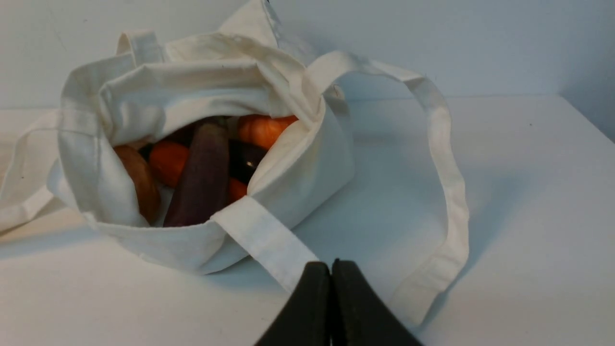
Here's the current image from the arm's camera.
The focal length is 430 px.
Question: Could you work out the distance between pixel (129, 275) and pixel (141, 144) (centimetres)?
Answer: Approximately 11.4 cm.

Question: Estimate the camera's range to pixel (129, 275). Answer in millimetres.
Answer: It's about 286 mm away.

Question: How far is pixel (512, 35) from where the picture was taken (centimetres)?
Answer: It's about 44.6 cm away.

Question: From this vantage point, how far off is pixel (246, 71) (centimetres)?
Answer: The depth is 33.2 cm.

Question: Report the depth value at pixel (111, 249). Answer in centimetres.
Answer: It's 30.6 cm away.

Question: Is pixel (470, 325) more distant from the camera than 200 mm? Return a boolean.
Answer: False

